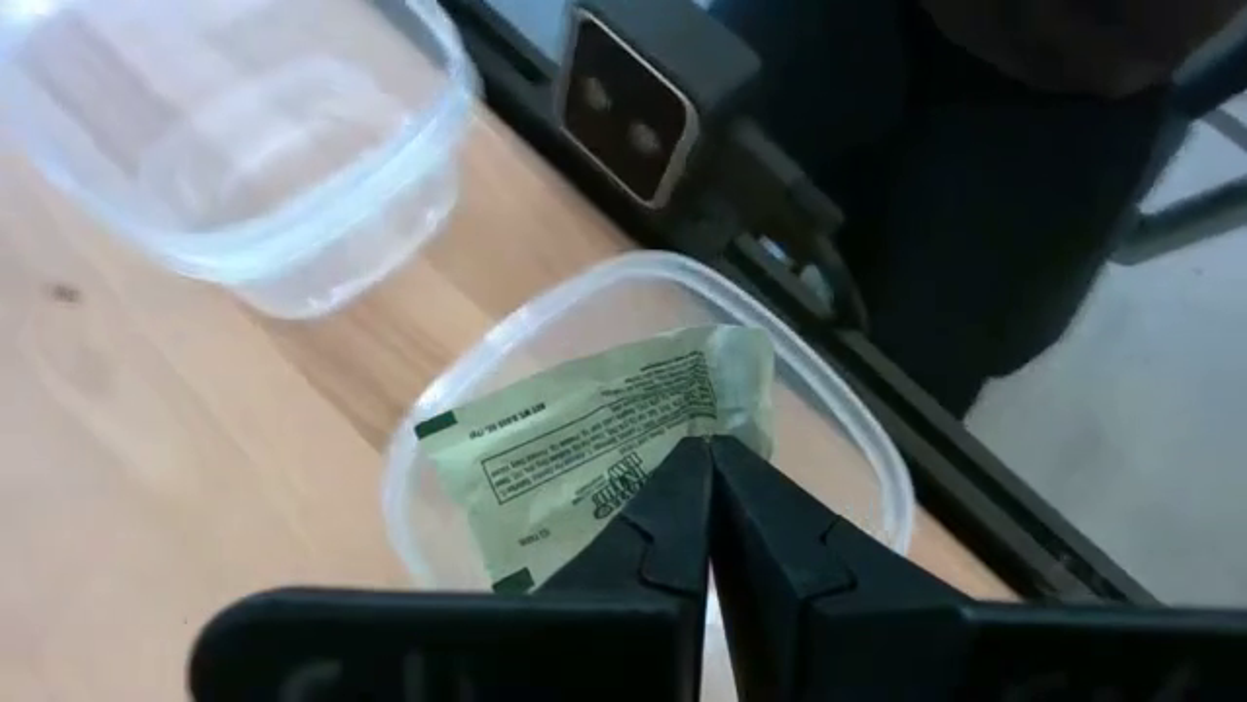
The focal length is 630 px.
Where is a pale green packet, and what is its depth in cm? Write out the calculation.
Pixel: (548, 451)
Opposite edges: (466, 511), (771, 352)
Span in the image = √((771 − 466)² + (511 − 352)²) = 344 px
Physical span ≈ 6.3 cm
Depth = focal length × physical span / span in the image = 630 × 6.3 / 344 = 11.5 cm
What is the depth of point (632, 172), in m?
0.180
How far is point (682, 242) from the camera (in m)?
0.193
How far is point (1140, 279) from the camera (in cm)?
112.9
